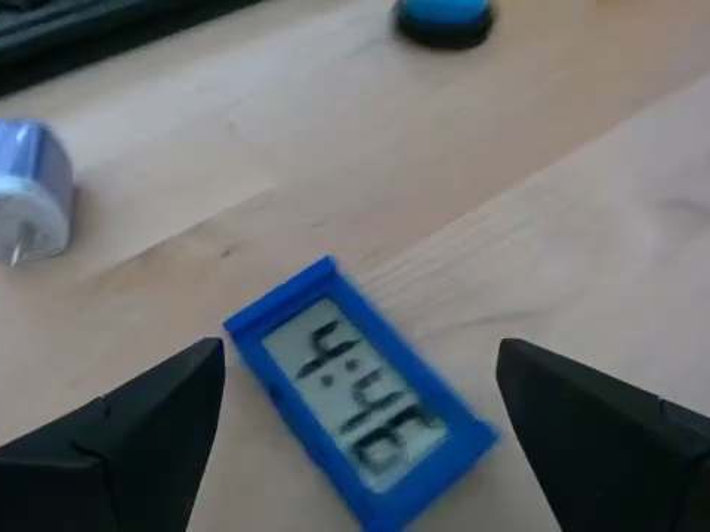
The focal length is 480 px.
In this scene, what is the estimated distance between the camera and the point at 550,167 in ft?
0.566

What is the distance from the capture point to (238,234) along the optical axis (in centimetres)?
15.3

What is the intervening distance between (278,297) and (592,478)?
0.250ft

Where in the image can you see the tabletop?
(607, 194)

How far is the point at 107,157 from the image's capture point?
0.173 meters

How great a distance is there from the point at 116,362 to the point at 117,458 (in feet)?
0.254

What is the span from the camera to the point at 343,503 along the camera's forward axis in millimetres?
110

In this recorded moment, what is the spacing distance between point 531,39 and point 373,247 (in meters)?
0.136

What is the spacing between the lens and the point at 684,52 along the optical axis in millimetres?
212

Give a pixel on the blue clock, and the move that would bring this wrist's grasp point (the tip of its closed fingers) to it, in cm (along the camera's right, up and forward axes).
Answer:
(360, 387), offset (0.0, -0.8, 0.3)

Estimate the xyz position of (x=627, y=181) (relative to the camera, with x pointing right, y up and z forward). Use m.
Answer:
(0.092, 0.029, 0.169)

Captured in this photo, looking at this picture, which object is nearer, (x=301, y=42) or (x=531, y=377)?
(x=531, y=377)

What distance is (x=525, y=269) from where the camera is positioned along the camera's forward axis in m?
0.148

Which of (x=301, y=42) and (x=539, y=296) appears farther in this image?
(x=301, y=42)

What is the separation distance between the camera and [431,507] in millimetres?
110

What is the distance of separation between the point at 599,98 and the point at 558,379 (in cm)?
14.9

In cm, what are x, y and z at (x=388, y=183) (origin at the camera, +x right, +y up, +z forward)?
(1.1, 2.8, 16.7)

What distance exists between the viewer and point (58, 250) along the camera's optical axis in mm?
145

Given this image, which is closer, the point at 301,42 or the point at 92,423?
the point at 92,423
